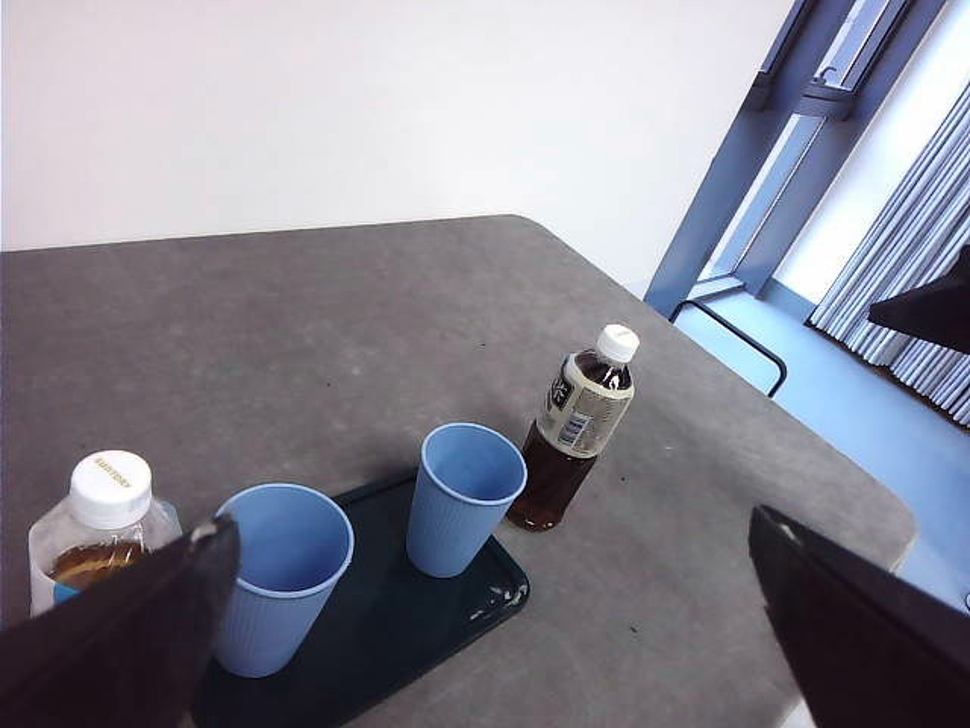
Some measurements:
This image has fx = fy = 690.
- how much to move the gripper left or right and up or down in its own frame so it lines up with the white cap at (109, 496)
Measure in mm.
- left by 161 mm, down by 80 mm
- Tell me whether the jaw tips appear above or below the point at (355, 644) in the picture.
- above
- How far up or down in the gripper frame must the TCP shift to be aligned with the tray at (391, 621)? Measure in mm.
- down by 292 mm
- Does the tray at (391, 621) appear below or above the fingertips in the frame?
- below
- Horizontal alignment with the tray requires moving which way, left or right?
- left
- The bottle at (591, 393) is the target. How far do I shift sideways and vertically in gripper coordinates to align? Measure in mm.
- right by 76 mm, down by 144 mm
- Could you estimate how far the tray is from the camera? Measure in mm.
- around 520 mm
